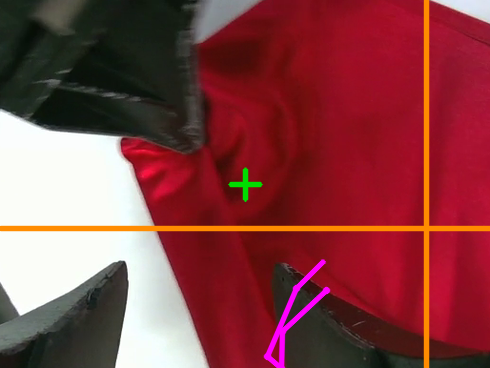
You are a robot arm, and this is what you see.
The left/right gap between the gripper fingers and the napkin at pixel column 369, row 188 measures 92 mm right.
